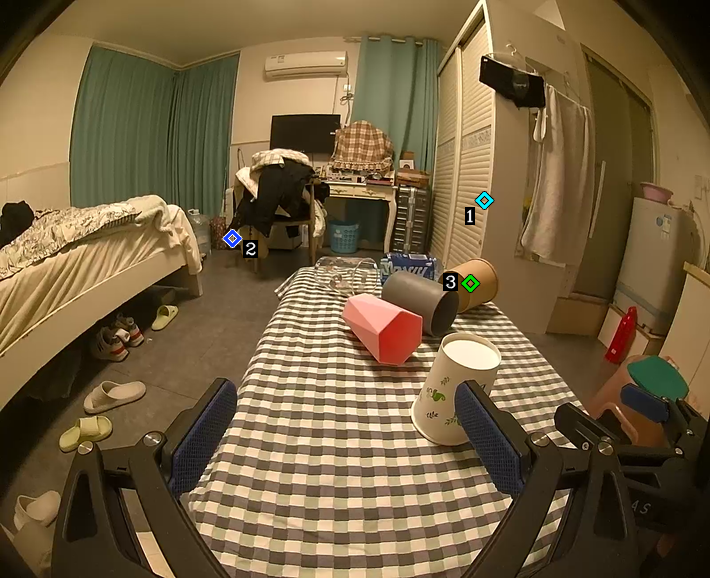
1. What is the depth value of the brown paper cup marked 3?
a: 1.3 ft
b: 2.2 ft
a
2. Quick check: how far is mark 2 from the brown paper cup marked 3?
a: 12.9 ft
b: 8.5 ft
b
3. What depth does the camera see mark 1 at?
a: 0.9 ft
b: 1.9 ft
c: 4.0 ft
c
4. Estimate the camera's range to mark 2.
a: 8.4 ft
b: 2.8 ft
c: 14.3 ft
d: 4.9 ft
a
